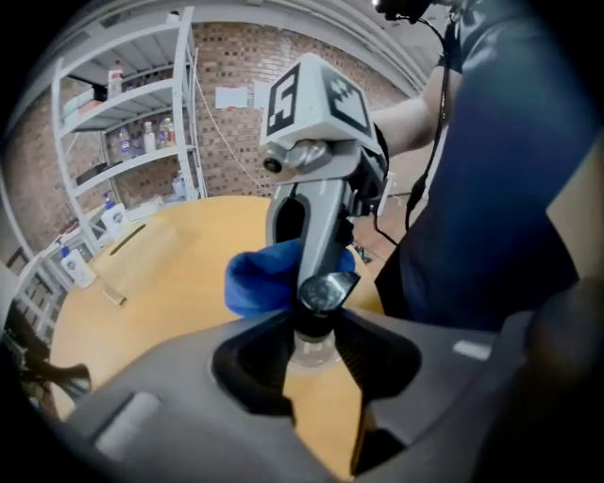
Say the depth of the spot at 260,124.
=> 1.164 m.
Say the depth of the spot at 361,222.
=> 2.037 m.
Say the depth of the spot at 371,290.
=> 0.274 m.
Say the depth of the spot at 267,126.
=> 0.117 m.
